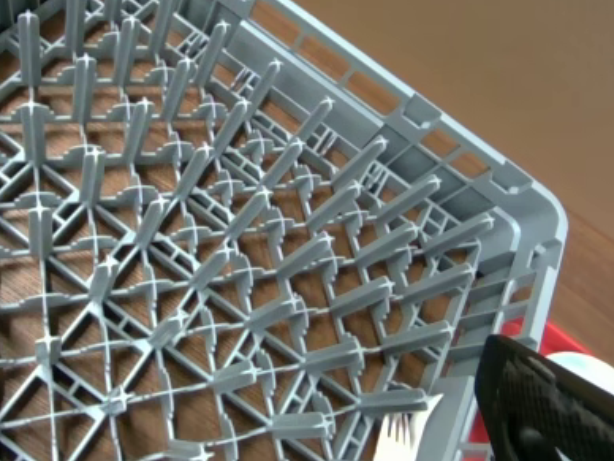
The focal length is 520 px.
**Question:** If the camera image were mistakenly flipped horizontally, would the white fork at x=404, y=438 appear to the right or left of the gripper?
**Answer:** left

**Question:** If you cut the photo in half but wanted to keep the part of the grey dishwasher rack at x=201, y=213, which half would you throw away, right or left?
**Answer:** right

